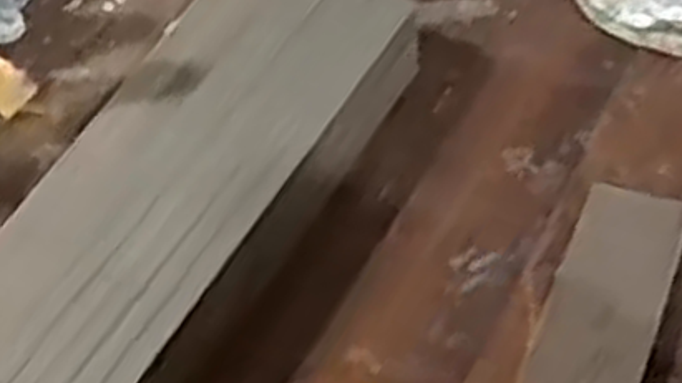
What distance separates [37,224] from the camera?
0.727 m

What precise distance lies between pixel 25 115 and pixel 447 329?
33.9 cm

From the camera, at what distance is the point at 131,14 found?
37.24 inches

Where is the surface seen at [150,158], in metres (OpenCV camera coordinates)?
(-0.119, -0.021, 0.778)

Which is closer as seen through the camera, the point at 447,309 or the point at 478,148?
the point at 447,309

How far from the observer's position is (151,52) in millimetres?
921

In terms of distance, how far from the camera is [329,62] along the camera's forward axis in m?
0.850

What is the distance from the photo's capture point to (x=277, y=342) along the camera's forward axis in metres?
0.740

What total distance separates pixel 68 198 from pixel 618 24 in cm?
39.5

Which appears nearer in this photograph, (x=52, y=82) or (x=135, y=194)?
(x=135, y=194)

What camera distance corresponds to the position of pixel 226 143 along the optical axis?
0.796 metres

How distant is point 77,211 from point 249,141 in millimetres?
124

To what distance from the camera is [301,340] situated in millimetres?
746

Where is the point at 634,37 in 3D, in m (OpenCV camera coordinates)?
(0.198, -0.105, 0.875)

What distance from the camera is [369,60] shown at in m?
0.871

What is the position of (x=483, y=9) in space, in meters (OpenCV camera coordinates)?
(0.102, -0.131, 0.919)

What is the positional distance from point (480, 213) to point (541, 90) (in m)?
0.127

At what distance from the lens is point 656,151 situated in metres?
0.822

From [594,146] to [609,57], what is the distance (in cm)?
8.5

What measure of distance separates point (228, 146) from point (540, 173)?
20.8 cm

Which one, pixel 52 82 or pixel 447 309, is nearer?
pixel 447 309
